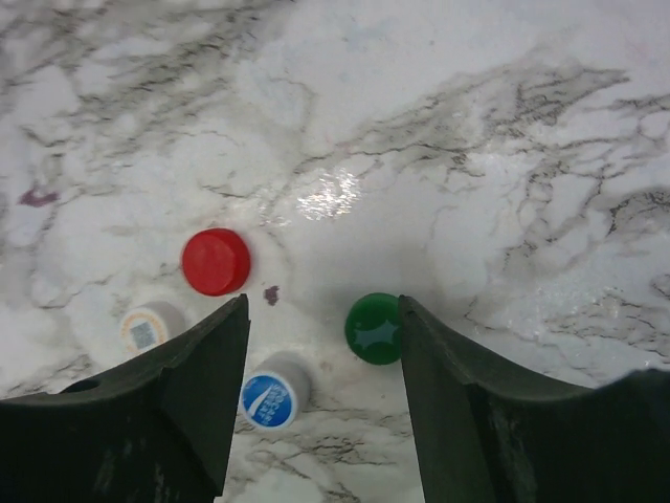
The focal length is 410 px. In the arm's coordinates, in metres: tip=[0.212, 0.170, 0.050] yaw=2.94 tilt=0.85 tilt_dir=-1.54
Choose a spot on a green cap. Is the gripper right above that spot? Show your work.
Green cap: pixel (373, 328)
Going straight down, the gripper lands at: (348, 293)
Error right in the image ~ 0.014 m
Error up in the image ~ -0.012 m
Image right, in the arm's axes = (cos(yaw), sin(yaw)) = (cos(2.94), sin(2.94)) = (-0.980, 0.200)
Image up, in the arm's axes = (-sin(yaw), cos(yaw)) = (-0.200, -0.980)
Move = error right * image right + error up * image up = 0.014 * (-0.980, 0.200) + (-0.012) * (-0.200, -0.980) = (-0.011, 0.015) m
Target = tip + move = (0.212, 0.170) + (-0.011, 0.015) = (0.201, 0.185) m
Length of the move = sqrt((-0.011)**2 + 0.015**2) = 0.019 m
Lined up (within 0.02 m)? 0.019 < 0.02, so yes
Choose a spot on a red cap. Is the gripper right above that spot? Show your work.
Red cap: pixel (217, 261)
Going straight down, the gripper lands at: (348, 293)
Error right in the image ~ -0.058 m
Error up in the image ~ 0.016 m
Image right, in the arm's axes = (cos(yaw), sin(yaw)) = (cos(2.94), sin(2.94)) = (-0.980, 0.200)
Image up, in the arm's axes = (-sin(yaw), cos(yaw)) = (-0.200, -0.980)
Move = error right * image right + error up * image up = -0.058 * (-0.980, 0.200) + 0.016 * (-0.200, -0.980) = (0.054, -0.027) m
Target = tip + move = (0.212, 0.170) + (0.054, -0.027) = (0.266, 0.143) m
Length of the move = sqrt(0.054**2 + (-0.027)**2) = 0.060 m
Lined up (within 0.02 m)? 0.060 >= 0.02, so no
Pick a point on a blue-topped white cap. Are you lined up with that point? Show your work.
Blue-topped white cap: pixel (271, 394)
Going straight down, the gripper lands at: (348, 293)
Error right in the image ~ -0.033 m
Error up in the image ~ -0.044 m
Image right, in the arm's axes = (cos(yaw), sin(yaw)) = (cos(2.94), sin(2.94)) = (-0.980, 0.200)
Image up, in the arm's axes = (-sin(yaw), cos(yaw)) = (-0.200, -0.980)
Move = error right * image right + error up * image up = -0.033 * (-0.980, 0.200) + (-0.044) * (-0.200, -0.980) = (0.041, 0.037) m
Target = tip + move = (0.212, 0.170) + (0.041, 0.037) = (0.253, 0.207) m
Length of the move = sqrt(0.041**2 + 0.037**2) = 0.055 m
Lined up (within 0.02 m)? 0.055 >= 0.02, so no
